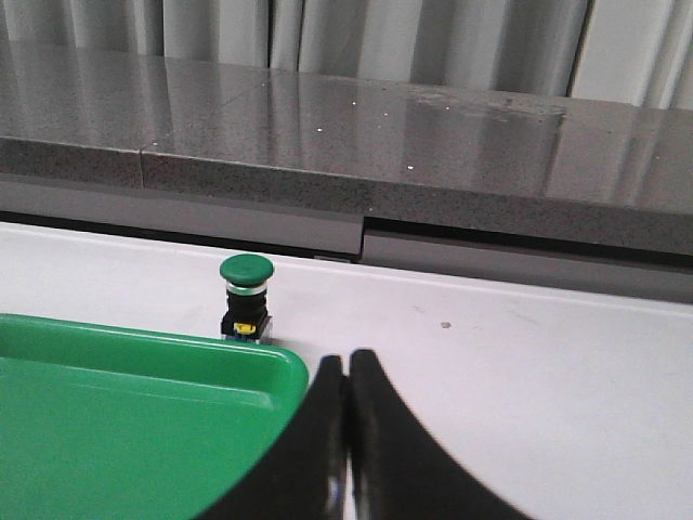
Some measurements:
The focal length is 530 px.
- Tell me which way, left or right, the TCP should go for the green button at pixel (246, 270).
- Left.
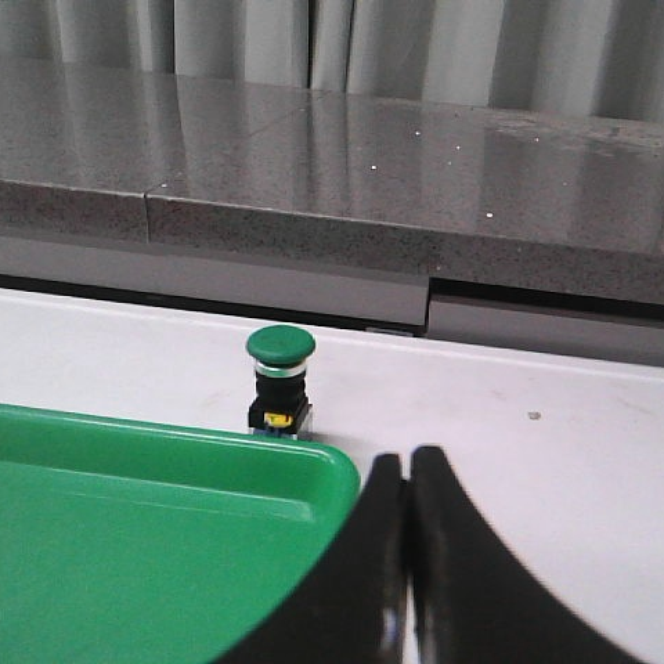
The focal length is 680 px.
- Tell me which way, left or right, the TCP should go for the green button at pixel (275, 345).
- Left.
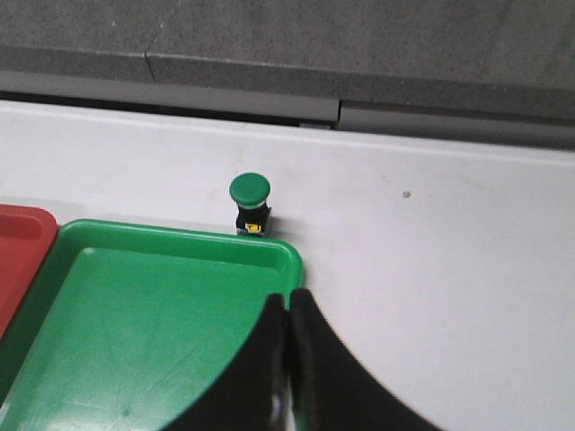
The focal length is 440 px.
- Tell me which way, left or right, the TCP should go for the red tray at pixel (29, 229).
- Left.
